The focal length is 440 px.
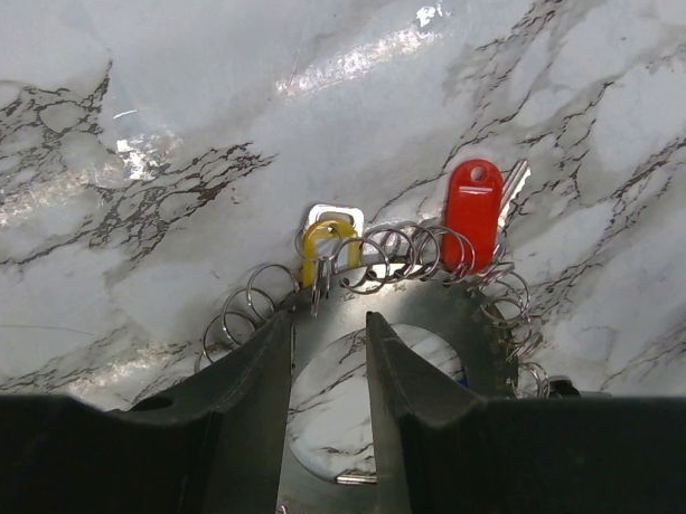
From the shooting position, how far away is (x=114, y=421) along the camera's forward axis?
0.135ft

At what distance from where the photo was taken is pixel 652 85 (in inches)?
7.66

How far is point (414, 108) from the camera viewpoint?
17.0 centimetres

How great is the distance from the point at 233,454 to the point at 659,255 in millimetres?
241

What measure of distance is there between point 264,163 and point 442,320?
0.100 metres

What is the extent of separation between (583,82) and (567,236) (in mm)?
68

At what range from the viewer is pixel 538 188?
19.4 centimetres

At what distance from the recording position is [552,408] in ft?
0.108

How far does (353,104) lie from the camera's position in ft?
0.535

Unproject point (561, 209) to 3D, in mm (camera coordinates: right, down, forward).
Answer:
(100, -22, 200)

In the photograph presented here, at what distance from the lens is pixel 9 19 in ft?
0.430

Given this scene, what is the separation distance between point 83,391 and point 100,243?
0.060 meters

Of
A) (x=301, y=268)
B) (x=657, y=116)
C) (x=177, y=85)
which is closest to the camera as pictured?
(x=177, y=85)

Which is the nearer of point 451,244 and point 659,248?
point 451,244

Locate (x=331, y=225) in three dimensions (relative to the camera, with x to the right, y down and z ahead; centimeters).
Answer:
(-0.4, -1.2, 17.0)

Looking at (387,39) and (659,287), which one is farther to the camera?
(659,287)

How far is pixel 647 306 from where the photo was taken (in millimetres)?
232

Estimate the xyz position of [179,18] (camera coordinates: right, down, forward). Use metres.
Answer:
(-0.053, -0.077, 0.142)

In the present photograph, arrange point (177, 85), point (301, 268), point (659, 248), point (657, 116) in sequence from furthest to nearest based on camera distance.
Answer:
1. point (659, 248)
2. point (657, 116)
3. point (301, 268)
4. point (177, 85)

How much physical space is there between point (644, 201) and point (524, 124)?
0.269 ft

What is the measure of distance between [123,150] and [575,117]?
181 millimetres

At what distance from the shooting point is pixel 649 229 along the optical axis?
21.8 cm

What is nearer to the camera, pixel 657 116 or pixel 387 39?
pixel 387 39
